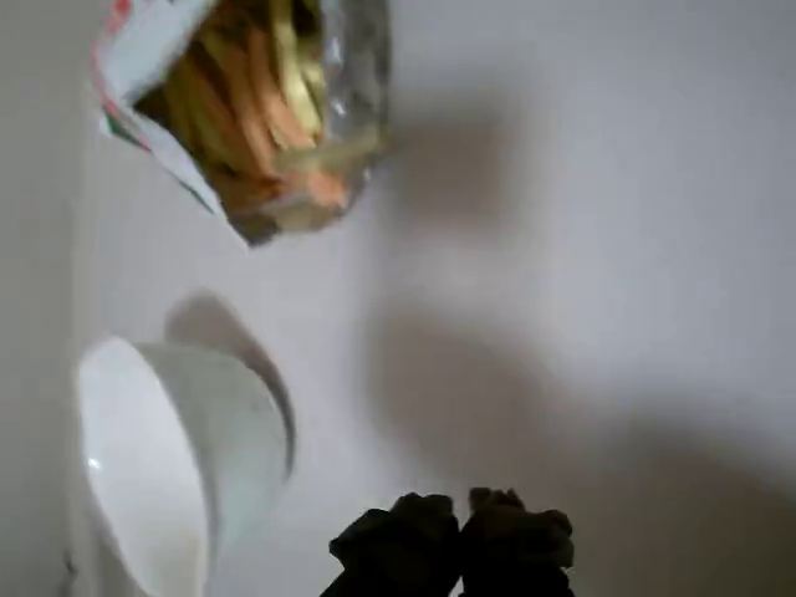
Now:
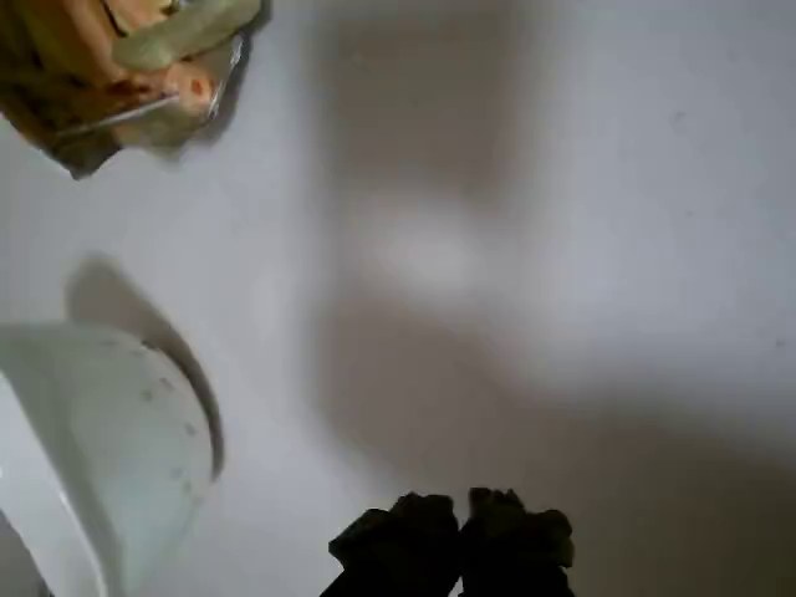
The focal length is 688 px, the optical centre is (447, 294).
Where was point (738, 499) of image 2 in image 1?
[755, 528]
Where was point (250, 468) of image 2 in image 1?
[336, 500]
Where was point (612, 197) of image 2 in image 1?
[675, 289]
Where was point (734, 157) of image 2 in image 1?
[766, 262]
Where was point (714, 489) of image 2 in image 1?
[737, 520]
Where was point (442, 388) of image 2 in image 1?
[526, 435]
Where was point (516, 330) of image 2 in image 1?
[592, 389]
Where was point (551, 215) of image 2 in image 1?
[627, 301]
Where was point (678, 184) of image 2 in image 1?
[724, 282]
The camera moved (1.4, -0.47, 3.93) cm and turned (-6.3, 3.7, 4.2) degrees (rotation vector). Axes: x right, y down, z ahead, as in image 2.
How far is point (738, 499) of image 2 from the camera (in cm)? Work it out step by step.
In image 1: (755, 528)
Lens distortion: too large to triangulate
Depth ~ 12.9 cm
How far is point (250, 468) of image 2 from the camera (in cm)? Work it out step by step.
In image 1: (336, 500)
Lens distortion: too large to triangulate
Depth ~ 23.7 cm
